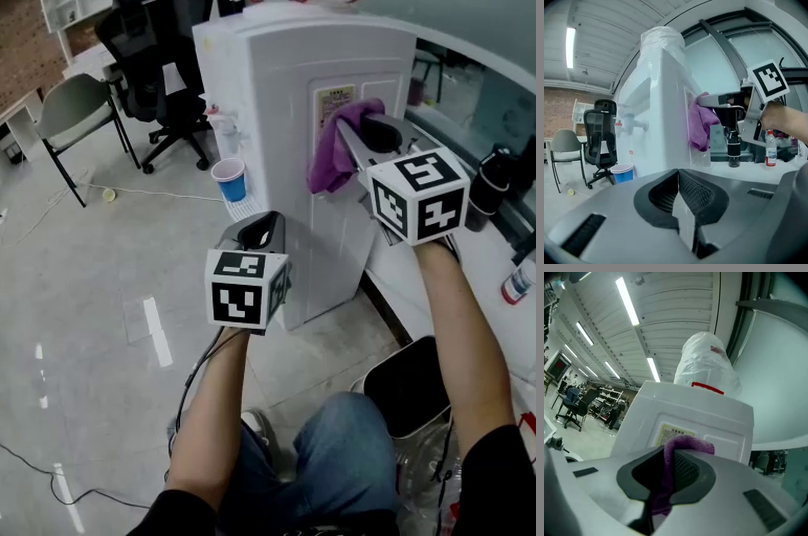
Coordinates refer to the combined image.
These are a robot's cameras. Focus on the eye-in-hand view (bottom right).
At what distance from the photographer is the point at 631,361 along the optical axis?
2676 mm

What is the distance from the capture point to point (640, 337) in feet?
5.514

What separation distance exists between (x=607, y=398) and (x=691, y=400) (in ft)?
16.903

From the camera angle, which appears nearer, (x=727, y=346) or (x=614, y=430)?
(x=727, y=346)

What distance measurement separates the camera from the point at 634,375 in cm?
352.2

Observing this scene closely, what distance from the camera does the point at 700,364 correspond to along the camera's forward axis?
24.2cm

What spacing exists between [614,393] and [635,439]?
4.851 meters

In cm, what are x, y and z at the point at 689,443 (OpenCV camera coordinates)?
(1.8, 5.1, 9.4)

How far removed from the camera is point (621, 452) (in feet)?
0.372

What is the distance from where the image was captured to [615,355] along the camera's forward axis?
8.055 feet

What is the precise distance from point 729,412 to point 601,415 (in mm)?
4933

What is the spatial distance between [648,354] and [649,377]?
1218mm

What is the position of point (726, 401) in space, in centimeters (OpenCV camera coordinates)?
(10.3, -0.5, 14.7)

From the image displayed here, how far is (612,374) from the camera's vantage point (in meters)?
3.592

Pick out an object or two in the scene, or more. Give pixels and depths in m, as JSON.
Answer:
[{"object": "yellow label", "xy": [667, 434], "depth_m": 0.127}, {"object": "cloth", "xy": [668, 464], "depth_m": 0.084}]

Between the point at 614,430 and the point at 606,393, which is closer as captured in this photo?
the point at 614,430

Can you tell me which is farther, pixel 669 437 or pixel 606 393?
pixel 606 393

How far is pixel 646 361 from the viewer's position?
2.557 meters
